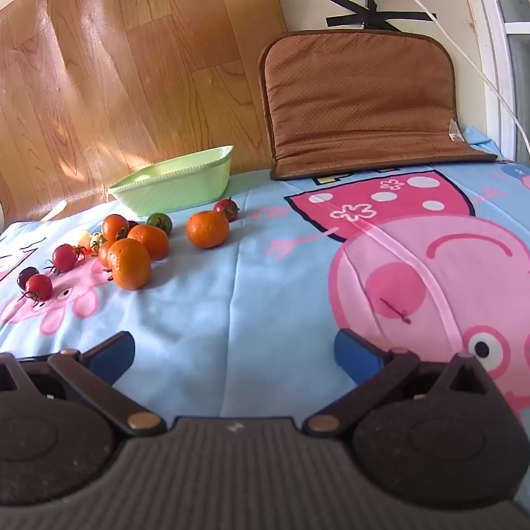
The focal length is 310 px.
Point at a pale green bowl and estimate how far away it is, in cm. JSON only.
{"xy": [175, 192], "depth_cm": 37.7}
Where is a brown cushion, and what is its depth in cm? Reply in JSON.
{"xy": [363, 106], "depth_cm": 44.8}
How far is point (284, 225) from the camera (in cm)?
27.8
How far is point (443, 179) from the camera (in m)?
0.291
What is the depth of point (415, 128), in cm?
44.8
